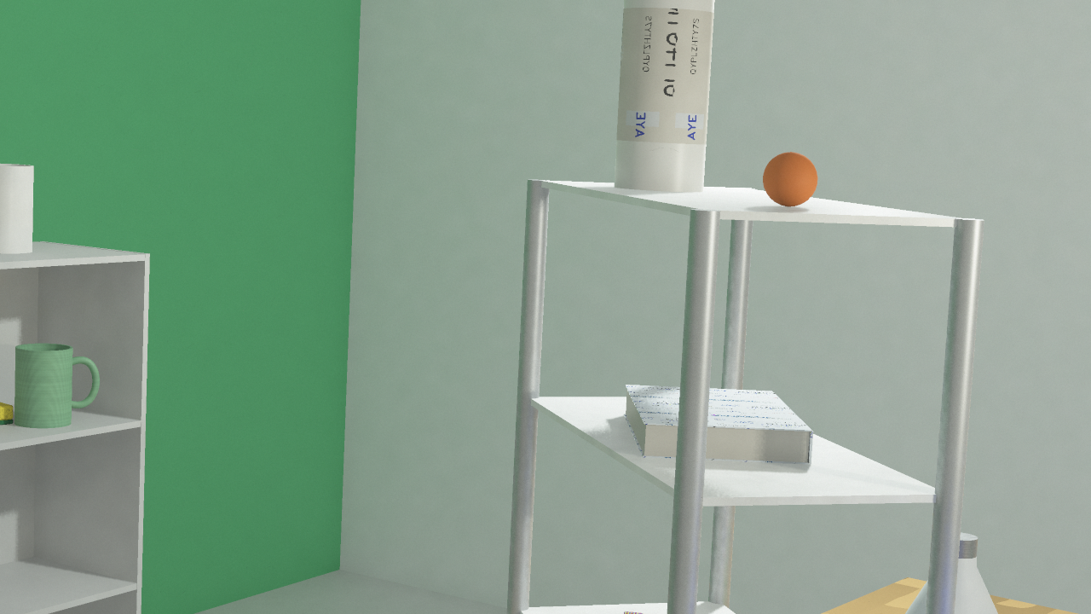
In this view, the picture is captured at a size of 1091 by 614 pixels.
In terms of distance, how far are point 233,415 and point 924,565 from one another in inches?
73.41

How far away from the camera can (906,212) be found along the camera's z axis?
1.27 metres

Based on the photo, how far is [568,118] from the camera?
15.232 ft

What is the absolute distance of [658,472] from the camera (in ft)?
4.15

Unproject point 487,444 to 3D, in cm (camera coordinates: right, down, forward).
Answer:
(-16.3, 38.5, 485.6)

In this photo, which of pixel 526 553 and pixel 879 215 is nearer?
pixel 879 215

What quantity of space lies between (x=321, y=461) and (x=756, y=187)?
156.0cm

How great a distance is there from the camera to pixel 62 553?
249.3 cm

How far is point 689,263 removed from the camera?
1163mm

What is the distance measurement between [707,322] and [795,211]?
4.17 inches

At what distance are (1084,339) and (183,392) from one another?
7.399 ft

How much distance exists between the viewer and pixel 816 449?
1.39 meters

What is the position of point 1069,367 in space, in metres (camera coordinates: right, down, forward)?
(1.197, 0.137, 3.969)

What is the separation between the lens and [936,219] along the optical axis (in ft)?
3.98

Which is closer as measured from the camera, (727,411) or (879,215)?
(879,215)

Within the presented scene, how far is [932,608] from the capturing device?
4.075 feet

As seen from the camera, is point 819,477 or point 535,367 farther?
point 535,367
